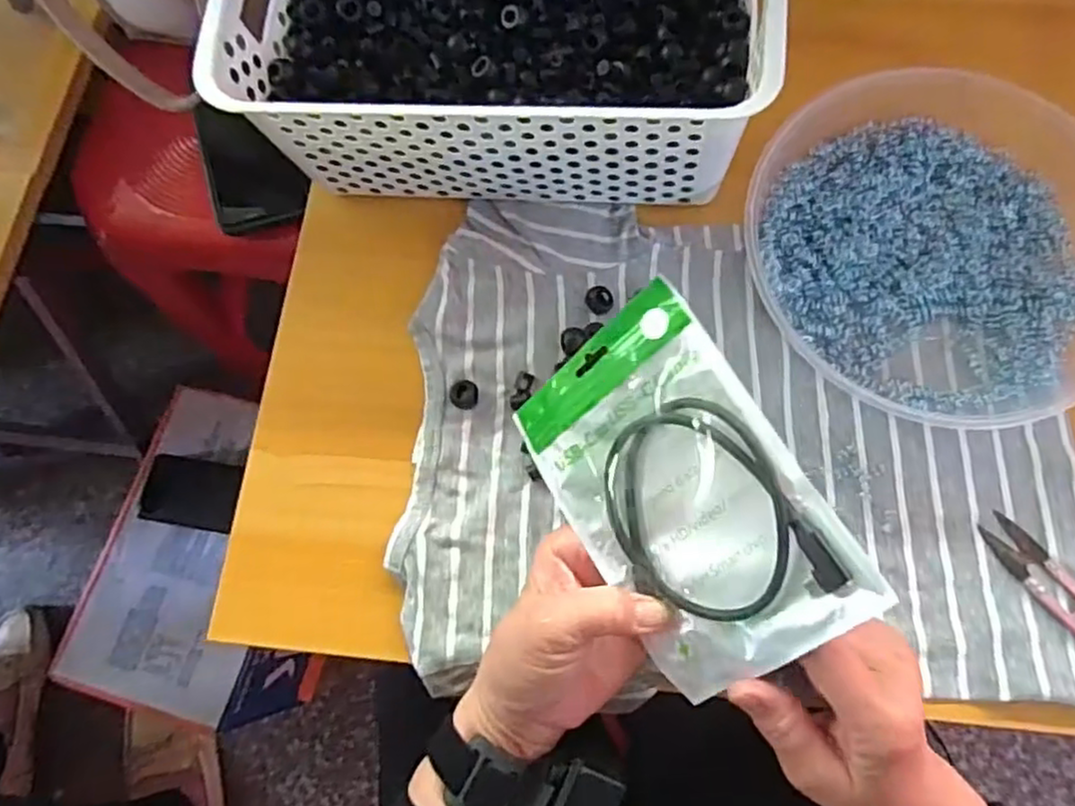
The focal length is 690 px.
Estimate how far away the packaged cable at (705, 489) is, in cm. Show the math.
Endpoints: (574, 352), (796, 661)
Real size ≈ 18.1 cm
Size in pixels = √((796 − 574)² + (661 − 352)²) = 380 px
Distance from the camera = focal length × real size ÷ size in pixels = 690 × 18.1 ÷ 380 = 32.9 cm
